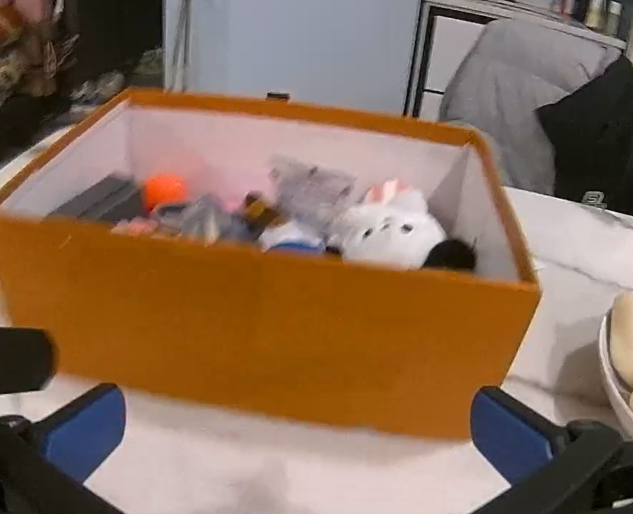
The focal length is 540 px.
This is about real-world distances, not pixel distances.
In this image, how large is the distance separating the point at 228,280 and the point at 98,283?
7.2 cm

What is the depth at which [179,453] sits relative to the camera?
27.9cm

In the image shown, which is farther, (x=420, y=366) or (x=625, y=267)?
(x=625, y=267)

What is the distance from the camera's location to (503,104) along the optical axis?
904 millimetres

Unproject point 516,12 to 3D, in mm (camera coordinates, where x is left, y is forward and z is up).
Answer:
(-732, 1730, 889)

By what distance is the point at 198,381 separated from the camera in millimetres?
294

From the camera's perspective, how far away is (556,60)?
846 millimetres

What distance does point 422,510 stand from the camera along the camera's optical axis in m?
0.26

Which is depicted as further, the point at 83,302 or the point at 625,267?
the point at 625,267

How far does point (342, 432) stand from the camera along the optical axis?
0.30 meters

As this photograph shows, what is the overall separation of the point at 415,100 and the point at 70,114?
5.969 feet

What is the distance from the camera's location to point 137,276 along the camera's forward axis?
0.26 metres

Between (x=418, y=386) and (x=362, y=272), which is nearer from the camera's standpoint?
(x=362, y=272)

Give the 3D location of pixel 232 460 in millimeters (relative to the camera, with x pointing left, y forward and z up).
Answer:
(46, 281, -112)

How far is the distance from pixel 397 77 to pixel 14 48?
191.9 cm

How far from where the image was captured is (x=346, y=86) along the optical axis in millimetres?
1898

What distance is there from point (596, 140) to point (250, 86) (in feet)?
4.66

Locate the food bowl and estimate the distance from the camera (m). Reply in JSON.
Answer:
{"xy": [616, 395], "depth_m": 0.287}
